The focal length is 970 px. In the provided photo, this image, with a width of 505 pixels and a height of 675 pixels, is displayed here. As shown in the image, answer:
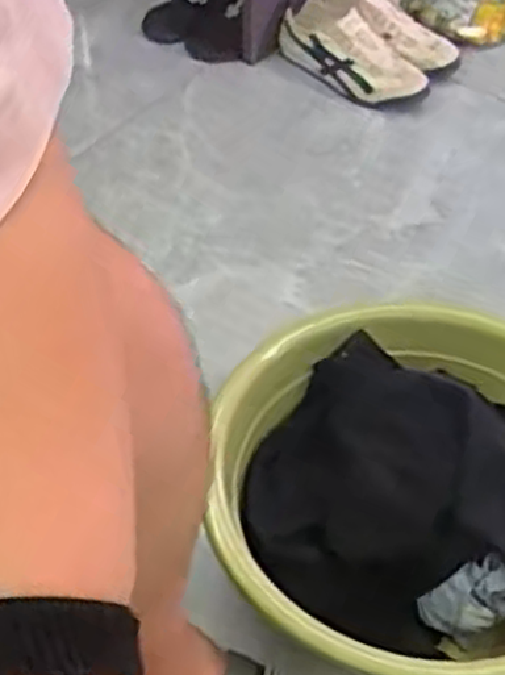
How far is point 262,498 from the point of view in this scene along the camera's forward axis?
80.8 centimetres

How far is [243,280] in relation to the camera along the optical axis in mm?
1159

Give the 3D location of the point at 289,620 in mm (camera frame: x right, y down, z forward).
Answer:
(28, 211, 711)

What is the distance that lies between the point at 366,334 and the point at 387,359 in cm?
3.1

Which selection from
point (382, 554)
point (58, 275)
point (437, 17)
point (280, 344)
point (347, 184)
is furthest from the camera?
point (437, 17)

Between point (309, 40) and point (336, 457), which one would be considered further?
point (309, 40)

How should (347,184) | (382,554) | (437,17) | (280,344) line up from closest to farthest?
1. (382,554)
2. (280,344)
3. (347,184)
4. (437,17)

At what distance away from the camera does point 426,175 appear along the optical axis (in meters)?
1.219

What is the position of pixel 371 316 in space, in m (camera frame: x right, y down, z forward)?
(0.112, -0.020, 0.910)

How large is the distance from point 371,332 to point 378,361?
0.030 metres

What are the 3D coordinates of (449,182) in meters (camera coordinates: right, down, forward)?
(0.246, -0.193, 1.211)

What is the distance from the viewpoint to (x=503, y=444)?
82.1 cm

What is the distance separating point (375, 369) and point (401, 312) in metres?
0.061

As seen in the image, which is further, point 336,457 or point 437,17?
point 437,17

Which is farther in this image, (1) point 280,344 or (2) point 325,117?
(2) point 325,117

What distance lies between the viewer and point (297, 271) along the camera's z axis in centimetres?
117.2

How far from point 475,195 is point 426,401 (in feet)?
1.410

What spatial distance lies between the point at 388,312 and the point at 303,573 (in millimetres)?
262

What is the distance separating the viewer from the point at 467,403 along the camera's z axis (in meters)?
0.844

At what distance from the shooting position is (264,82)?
4.569 ft

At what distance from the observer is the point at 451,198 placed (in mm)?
1201

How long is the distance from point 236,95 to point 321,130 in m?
0.153

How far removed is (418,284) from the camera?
1.135 metres
